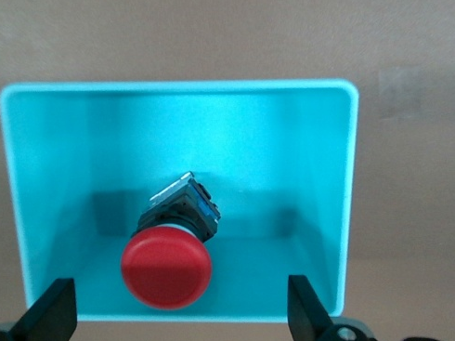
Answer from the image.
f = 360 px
Question: Need to align with the red button at pixel x=164, y=261: what's my horizontal and vertical correction in centimetres? Round it.
Answer: left 1 centimetre and up 2 centimetres

